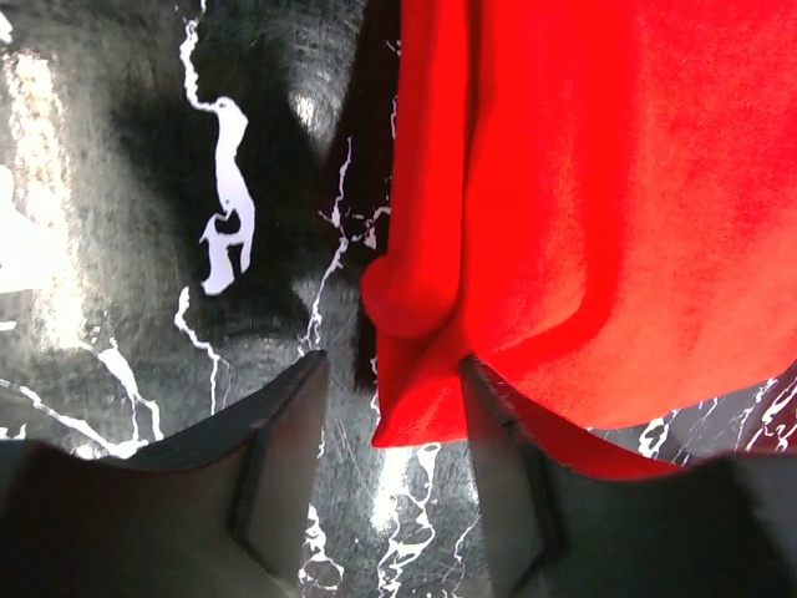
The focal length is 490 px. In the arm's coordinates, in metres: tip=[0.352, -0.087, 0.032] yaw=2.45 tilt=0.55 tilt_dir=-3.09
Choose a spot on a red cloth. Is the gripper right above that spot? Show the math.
Red cloth: at (593, 224)
Spot straight below the gripper: (394, 366)
Error right in the image: about 0.054 m
Error up in the image: about 0.043 m
Image right, in the arm's axes = (cos(yaw), sin(yaw)) = (cos(2.45), sin(2.45)) = (-0.770, 0.638)
Image up, in the arm's axes = (-sin(yaw), cos(yaw)) = (-0.638, -0.770)
Move = error right * image right + error up * image up = 0.054 * (-0.770, 0.638) + 0.043 * (-0.638, -0.770) = (-0.069, 0.001) m
Target = tip + move = (0.352, -0.087) + (-0.069, 0.001) = (0.283, -0.086) m
Length of the move = sqrt((-0.069)^2 + 0.001^2) = 0.069 m
Lined up (within 0.02 m)? 0.069 >= 0.02, so no
